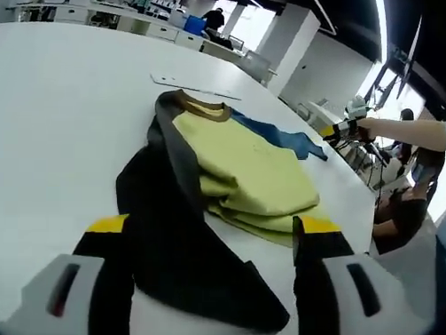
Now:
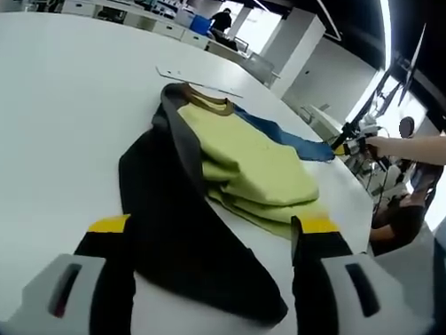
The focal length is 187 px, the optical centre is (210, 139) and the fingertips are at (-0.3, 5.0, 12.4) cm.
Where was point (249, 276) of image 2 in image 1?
[249, 290]
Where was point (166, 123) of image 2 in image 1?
[160, 137]
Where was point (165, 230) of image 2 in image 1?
[164, 250]
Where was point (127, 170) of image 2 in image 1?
[124, 188]
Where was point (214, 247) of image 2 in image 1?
[213, 265]
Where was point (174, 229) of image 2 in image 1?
[173, 249]
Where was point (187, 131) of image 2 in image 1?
[183, 144]
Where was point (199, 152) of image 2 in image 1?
[196, 166]
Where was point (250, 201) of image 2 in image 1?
[250, 213]
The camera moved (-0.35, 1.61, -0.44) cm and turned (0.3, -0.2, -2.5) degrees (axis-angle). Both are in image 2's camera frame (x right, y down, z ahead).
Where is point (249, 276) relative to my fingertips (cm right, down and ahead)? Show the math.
Same point in image 1: (249, 290)
Lens distortion: too large to triangulate
Depth by eye ≈ 12.3 cm
Right of the camera ≈ 3.2 cm
Down from the camera ≈ 11.4 cm
Offset = (right, down, depth) − fingertips = (3.2, 11.4, 12.3) − (-0.3, 5.0, 12.4) = (3.5, 6.4, -0.1) cm
Between the fingers? no
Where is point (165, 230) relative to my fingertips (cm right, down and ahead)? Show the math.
Same point in image 1: (164, 250)
Lens distortion: too large to triangulate
Depth by eye ≈ 13.1 cm
Right of the camera ≈ -3.6 cm
Down from the camera ≈ 7.1 cm
Offset = (right, down, depth) − fingertips = (-3.6, 7.1, 13.1) − (-0.3, 5.0, 12.4) = (-3.3, 2.1, 0.7) cm
Between the fingers? no
